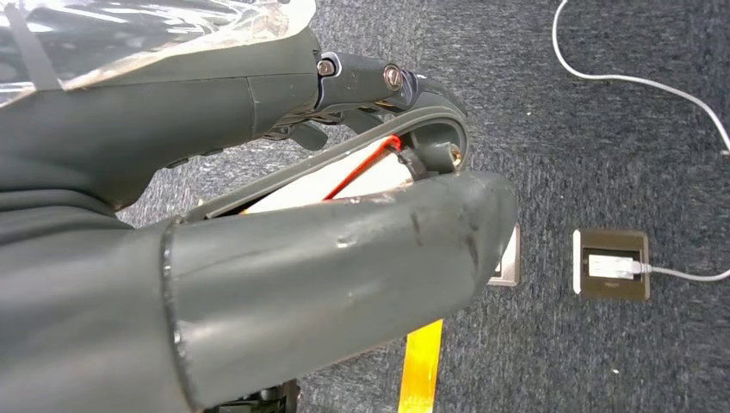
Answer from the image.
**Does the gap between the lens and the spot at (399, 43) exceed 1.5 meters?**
no

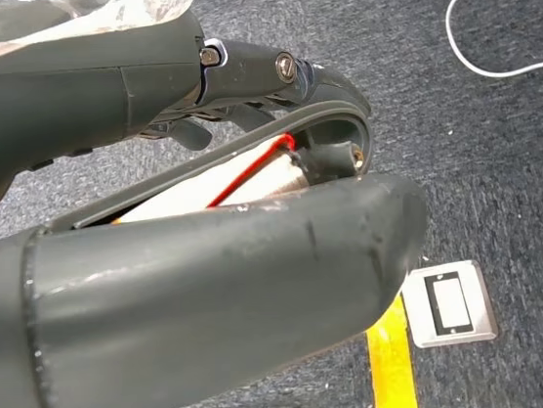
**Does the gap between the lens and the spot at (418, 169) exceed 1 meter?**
no

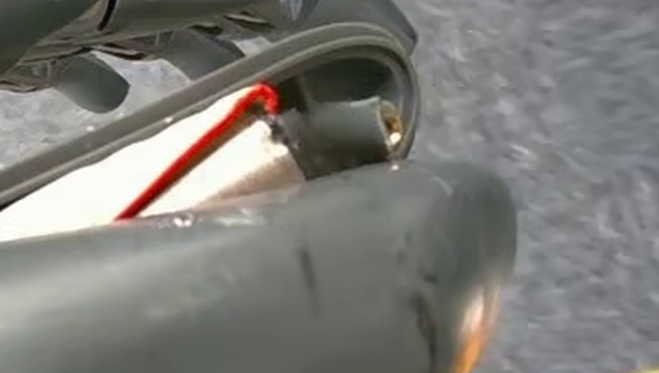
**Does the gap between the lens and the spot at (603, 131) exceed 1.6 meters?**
no

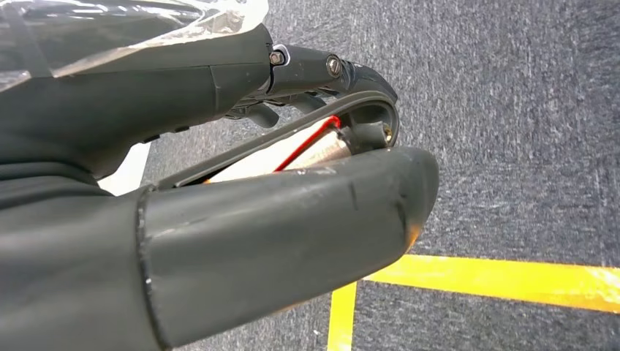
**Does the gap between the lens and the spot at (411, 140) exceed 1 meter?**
no

